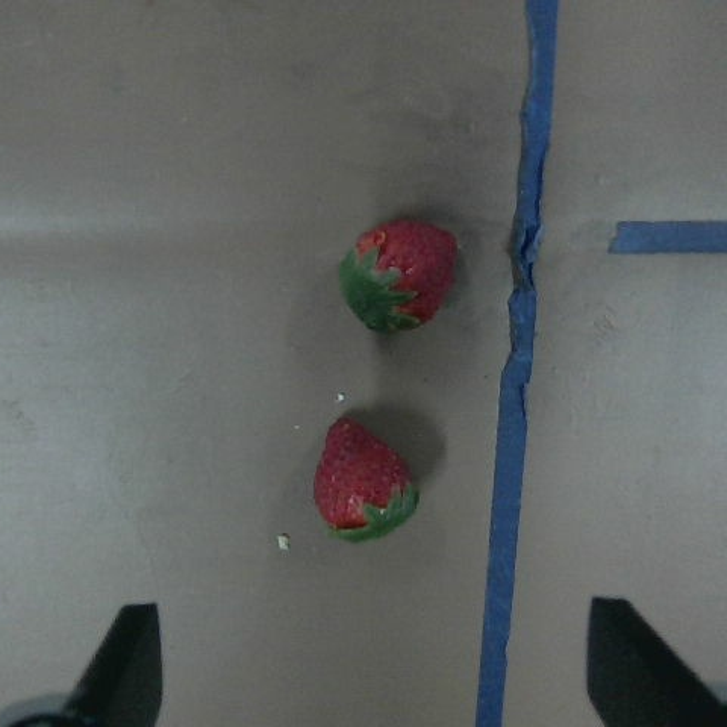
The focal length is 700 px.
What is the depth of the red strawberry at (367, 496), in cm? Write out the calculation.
Real size ≈ 3.2 cm
Edge pixels: (323, 452), (397, 526)
Size in the image = √((397 − 323)² + (526 − 452)²) = 105 px
Depth = focal length × real size / size in the image = 700 × 3.2 / 105 = 21.3 cm
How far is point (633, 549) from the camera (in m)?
0.250
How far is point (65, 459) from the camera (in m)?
0.232
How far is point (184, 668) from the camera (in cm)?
25.3
